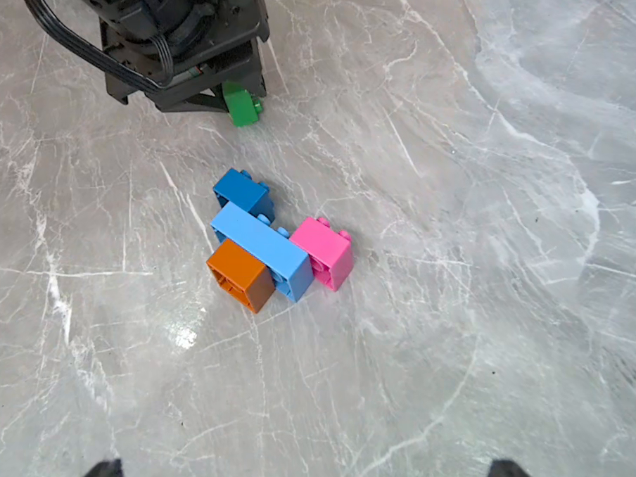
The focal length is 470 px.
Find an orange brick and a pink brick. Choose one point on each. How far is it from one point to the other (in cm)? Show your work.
Orange brick: at (243, 277), depth ≈ 26.9 cm
Pink brick: at (327, 245), depth ≈ 27.3 cm
Offset in the image plane ≈ 5.1 cm
Depth offset = 27.3 - 26.9 = 0.4 cm
Total distance = √(offset in the image plane² + depth offset²) = √(5.1² + 0.4²) = 5.1 cm
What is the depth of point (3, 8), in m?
0.51
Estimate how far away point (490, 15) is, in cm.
40.7
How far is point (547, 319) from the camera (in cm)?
26.8
